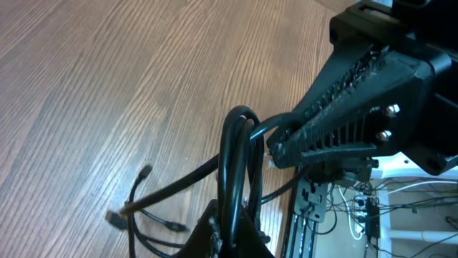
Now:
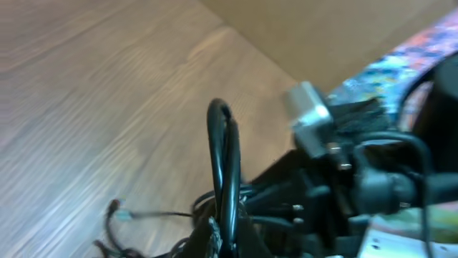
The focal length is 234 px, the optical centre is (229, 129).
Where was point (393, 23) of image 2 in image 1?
out of view
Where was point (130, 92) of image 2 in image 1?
[136, 46]
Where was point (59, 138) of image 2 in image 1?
[81, 105]
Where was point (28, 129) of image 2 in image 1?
[51, 101]
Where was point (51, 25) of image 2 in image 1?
out of view
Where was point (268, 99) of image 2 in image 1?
[284, 26]
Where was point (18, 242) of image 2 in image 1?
[75, 200]
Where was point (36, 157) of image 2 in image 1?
[65, 126]
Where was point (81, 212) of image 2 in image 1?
[120, 169]
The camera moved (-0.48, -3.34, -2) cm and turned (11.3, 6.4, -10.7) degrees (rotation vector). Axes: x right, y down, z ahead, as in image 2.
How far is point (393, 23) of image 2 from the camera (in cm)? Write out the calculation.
Same point in image 1: out of view, so can't triangulate
Estimated depth ≈ 60.5 cm
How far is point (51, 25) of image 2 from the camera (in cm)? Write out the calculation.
Same point in image 1: out of view, so can't triangulate
Estimated depth ≈ 48.6 cm
